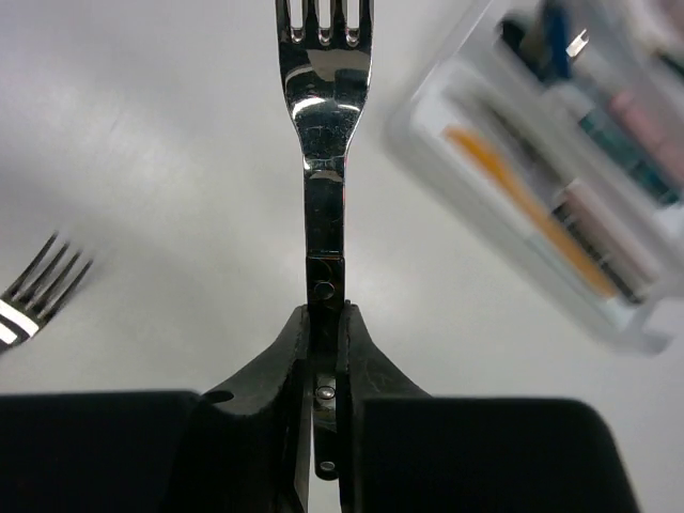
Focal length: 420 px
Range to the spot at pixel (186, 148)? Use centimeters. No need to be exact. 23 centimeters.
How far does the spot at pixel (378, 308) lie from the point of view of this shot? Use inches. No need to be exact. 11 inches.
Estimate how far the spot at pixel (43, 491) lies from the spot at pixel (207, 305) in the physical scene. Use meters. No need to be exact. 0.21 meters.
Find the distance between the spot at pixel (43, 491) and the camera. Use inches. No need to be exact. 1 inch.
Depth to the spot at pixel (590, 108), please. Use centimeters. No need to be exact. 31 centimeters.
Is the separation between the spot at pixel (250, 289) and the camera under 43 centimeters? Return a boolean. True
